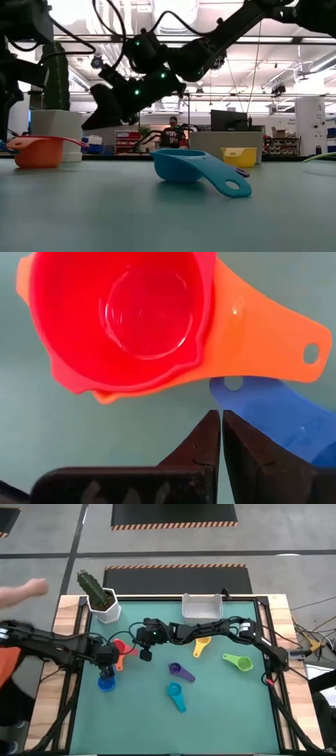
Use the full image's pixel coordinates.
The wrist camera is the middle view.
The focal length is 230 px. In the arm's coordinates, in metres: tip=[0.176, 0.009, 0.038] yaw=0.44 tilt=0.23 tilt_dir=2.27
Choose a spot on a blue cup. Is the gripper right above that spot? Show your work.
Blue cup: at (324, 435)
Spot straight below the gripper: (219, 399)
Gap right in the picture ≈ 0.052 m
Gap up in the picture ≈ -0.008 m
Picture right, in the arm's axes = (cos(yaw), sin(yaw)) = (cos(0.44), sin(0.44)) = (0.905, 0.426)
Picture up, in the arm's axes = (-sin(yaw), cos(yaw)) = (-0.426, 0.905)
Move = gap right × picture right + gap up × picture up = 0.052 × (0.905, 0.426) + (-0.008) × (-0.426, 0.905) = (0.050, 0.015) m
Target = tip + move = (0.176, 0.009) + (0.050, 0.015) = (0.226, 0.024) m
Distance to move = √(0.050² + 0.015²) = 0.052 m
Lined up (within 0.02 m)? 0.052 ≥ 0.02, so no
